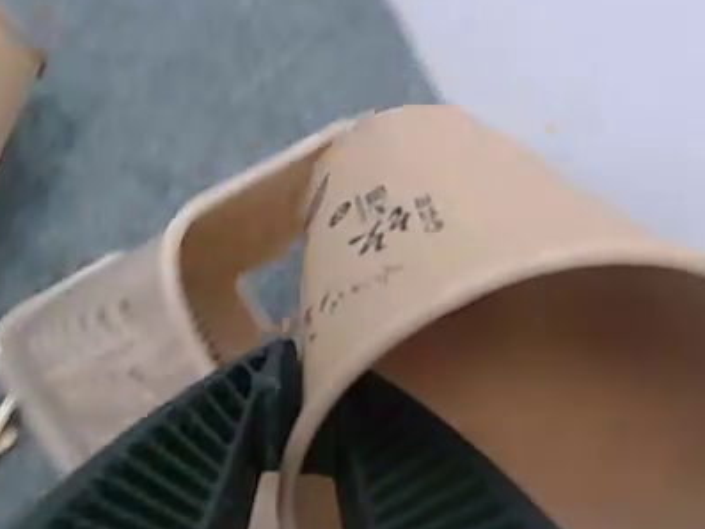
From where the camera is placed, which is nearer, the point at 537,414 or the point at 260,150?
the point at 537,414

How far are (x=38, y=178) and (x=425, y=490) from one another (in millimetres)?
267

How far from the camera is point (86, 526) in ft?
0.287

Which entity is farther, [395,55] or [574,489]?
[395,55]

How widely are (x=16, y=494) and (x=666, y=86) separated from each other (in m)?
0.300

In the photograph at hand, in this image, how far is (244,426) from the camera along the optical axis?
4.20 inches

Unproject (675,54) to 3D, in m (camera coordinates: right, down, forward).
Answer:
(0.134, -0.088, 0.335)

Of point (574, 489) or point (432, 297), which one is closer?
point (432, 297)

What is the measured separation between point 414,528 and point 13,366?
0.235 metres

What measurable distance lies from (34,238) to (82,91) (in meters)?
0.069

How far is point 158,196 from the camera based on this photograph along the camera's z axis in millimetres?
340

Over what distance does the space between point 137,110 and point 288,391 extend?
0.846ft

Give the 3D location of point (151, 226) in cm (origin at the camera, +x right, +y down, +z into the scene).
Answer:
(-8.4, -1.6, 33.5)

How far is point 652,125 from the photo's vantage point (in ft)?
1.168

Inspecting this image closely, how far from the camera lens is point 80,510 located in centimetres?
9.0

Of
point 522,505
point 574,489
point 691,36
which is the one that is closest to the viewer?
point 522,505

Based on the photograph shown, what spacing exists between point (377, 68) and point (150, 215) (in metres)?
0.158

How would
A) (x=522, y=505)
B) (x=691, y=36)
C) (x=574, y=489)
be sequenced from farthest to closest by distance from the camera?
(x=691, y=36) > (x=574, y=489) > (x=522, y=505)

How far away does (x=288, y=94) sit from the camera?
0.392 m

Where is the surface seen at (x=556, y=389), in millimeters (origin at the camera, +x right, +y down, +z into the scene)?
(44, 27, 179)

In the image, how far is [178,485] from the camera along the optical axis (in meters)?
0.096

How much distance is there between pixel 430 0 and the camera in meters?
0.420

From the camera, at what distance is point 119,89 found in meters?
0.345
